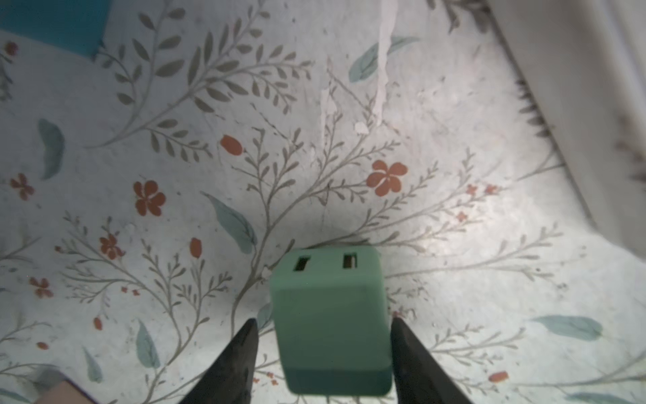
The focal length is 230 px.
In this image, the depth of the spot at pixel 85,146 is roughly 10.1 cm.
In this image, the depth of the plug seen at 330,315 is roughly 7.6 cm.
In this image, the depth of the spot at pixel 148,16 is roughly 8.4 cm.
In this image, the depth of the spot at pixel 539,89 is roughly 6.9 cm.
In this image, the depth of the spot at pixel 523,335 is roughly 9.5 cm.
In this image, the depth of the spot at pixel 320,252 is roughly 9.2 cm.
